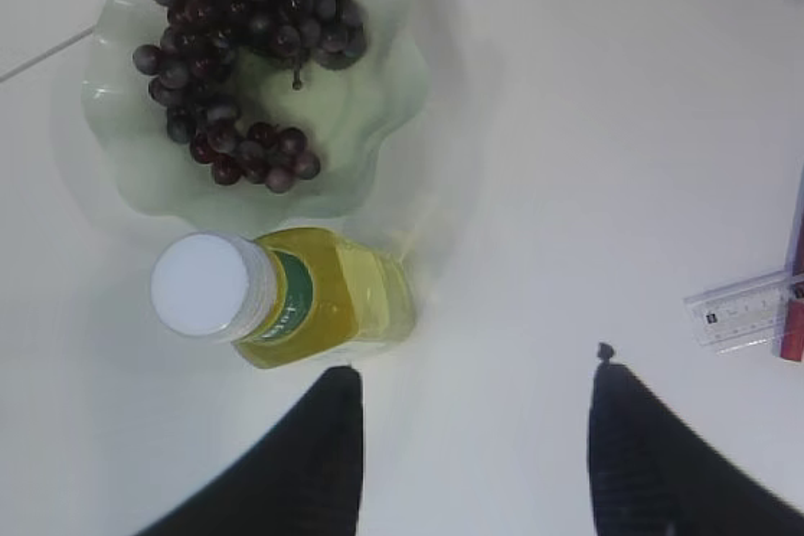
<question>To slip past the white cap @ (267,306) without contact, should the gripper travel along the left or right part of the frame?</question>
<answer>right</answer>
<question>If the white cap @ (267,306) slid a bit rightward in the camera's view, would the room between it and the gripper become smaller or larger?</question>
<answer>smaller</answer>
